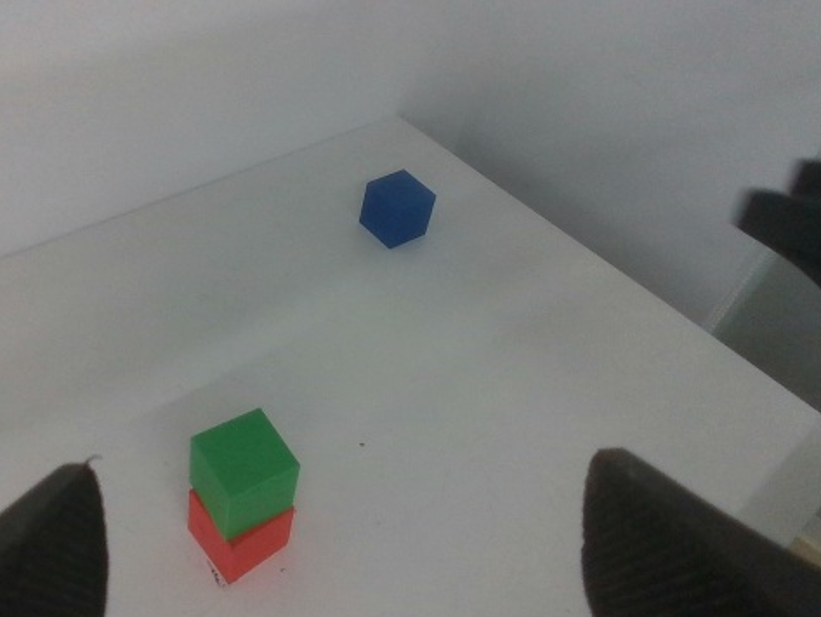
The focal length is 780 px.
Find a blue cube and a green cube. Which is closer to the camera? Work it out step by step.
Blue cube: at (396, 211), depth ≈ 75.3 cm
Green cube: at (242, 459), depth ≈ 47.0 cm
Comparison: 47.0 < 75.3
Closer to the camera: green cube
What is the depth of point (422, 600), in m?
0.540
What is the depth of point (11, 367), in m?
0.651
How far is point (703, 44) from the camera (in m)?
0.807
